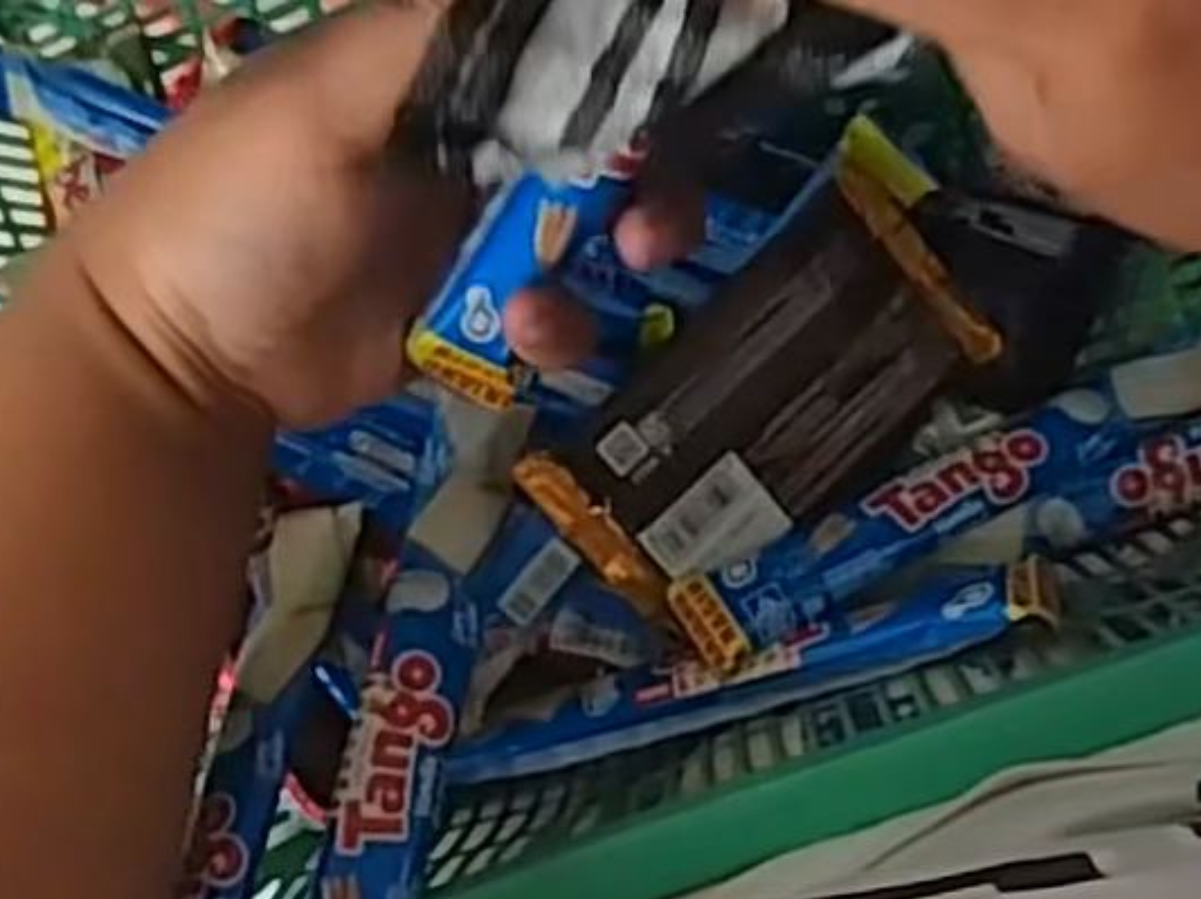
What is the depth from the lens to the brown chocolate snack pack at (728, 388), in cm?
39.3
